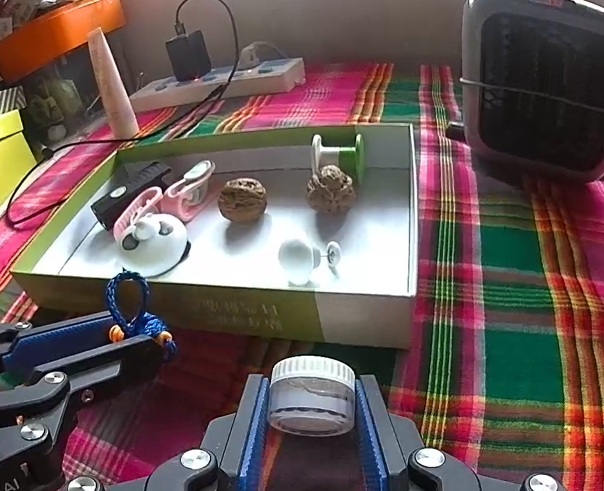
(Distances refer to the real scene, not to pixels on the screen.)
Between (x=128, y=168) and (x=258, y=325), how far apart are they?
21.9 centimetres

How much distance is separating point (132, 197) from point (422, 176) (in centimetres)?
20.5

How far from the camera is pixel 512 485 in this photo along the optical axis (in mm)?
62

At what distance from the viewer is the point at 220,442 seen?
8.1 cm

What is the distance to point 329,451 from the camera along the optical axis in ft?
0.41

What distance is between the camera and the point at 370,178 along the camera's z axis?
25.0 centimetres

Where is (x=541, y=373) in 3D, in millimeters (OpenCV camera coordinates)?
(102, 51, 131)

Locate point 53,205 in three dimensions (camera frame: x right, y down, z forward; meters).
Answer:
(-0.238, -0.045, 0.309)

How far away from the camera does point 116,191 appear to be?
0.849 ft

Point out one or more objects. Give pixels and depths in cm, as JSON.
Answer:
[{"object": "pink-green plaid cloth", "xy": [587, 345], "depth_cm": 13.4}]

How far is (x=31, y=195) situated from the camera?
1.209ft

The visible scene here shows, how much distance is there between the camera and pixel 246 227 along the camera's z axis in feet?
0.76

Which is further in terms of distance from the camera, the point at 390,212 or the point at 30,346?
the point at 390,212

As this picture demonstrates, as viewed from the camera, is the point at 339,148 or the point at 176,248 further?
the point at 339,148

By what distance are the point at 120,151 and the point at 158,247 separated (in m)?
0.14

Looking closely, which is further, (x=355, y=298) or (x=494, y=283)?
(x=494, y=283)

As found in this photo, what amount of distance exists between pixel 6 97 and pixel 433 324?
0.61 metres

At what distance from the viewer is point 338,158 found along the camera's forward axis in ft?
0.77
